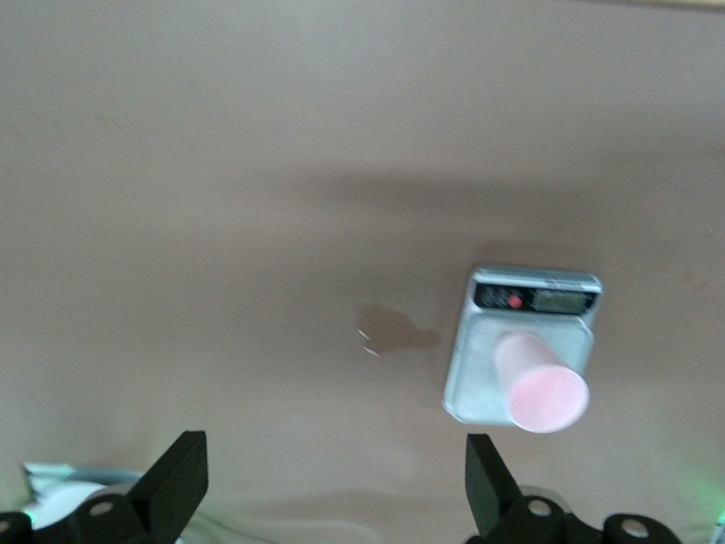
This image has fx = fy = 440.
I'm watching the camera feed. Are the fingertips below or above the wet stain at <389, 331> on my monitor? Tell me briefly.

In the image, the fingertips are below the wet stain at <389, 331>.

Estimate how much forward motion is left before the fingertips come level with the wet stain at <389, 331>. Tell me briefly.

Roughly 0.351 m.

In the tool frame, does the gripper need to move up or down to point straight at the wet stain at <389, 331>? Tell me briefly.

The gripper should go down.

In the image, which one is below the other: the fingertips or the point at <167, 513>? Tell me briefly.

The point at <167, 513> appears below the fingertips in the image.

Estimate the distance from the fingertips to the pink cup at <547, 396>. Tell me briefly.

0.319 m.

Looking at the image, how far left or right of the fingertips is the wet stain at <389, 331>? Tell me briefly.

Maybe 0.037 m to the right.

